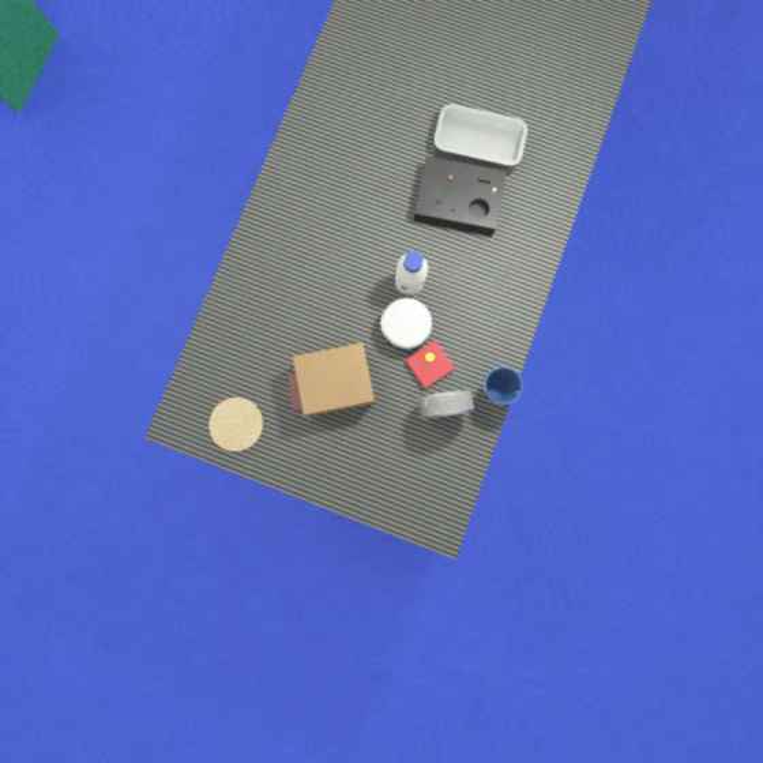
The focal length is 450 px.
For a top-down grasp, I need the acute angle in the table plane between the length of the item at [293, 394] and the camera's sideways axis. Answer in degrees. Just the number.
81
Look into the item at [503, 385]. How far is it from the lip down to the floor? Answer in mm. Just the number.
52
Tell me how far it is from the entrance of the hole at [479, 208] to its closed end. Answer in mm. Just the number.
21
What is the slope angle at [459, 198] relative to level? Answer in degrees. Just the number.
0
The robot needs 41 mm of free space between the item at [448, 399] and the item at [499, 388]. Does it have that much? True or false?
false
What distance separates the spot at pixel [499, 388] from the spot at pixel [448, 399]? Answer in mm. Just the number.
127
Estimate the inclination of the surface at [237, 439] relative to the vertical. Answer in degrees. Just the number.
90
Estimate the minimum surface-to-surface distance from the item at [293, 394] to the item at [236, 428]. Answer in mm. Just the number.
54
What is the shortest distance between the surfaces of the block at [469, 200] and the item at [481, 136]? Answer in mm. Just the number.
11
